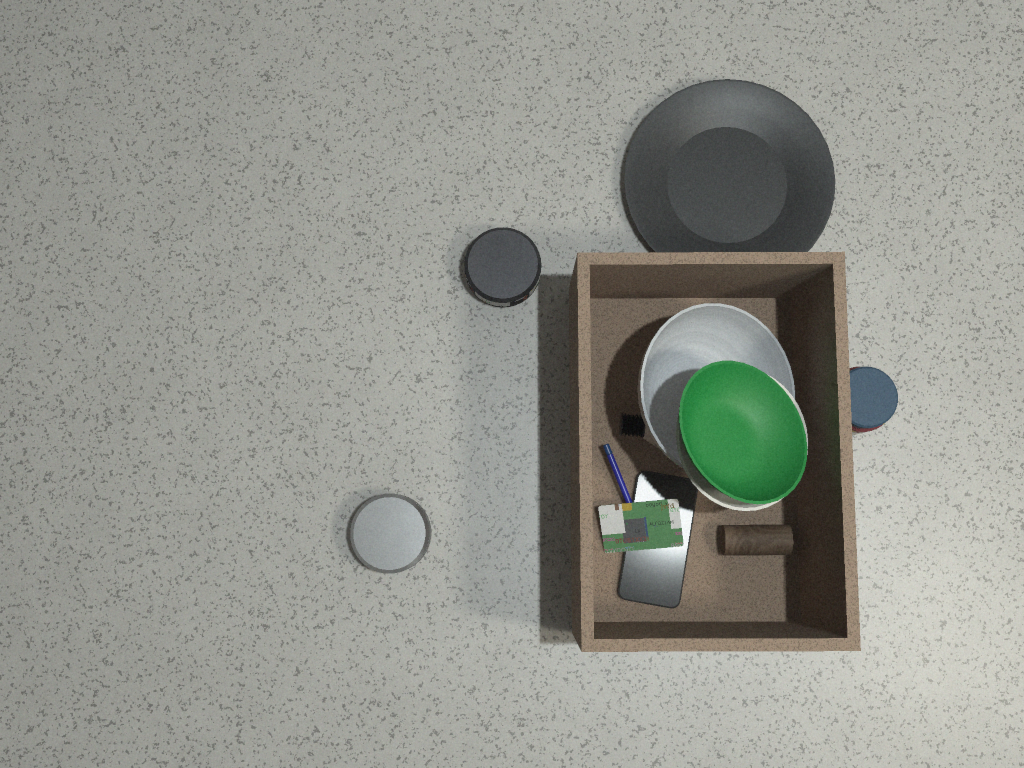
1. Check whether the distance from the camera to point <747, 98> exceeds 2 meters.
no
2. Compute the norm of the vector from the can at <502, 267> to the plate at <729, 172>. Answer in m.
0.28 meters
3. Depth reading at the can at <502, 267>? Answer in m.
1.20 meters
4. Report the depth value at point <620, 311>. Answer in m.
1.23 meters
